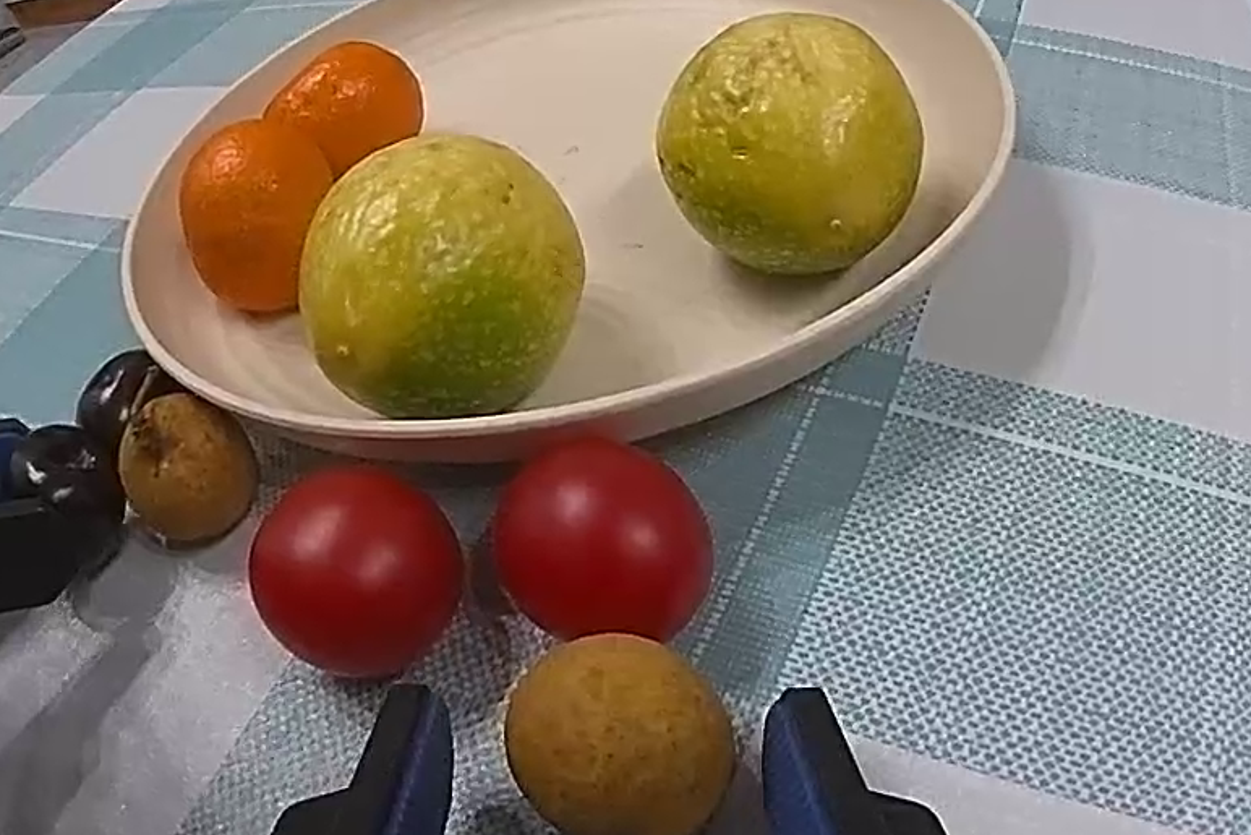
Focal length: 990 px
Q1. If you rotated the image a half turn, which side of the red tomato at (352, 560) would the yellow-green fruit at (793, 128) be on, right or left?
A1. left

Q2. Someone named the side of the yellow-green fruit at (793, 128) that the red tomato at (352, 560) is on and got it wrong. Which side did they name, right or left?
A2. right

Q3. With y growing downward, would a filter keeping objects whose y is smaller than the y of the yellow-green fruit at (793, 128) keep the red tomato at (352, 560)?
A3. no

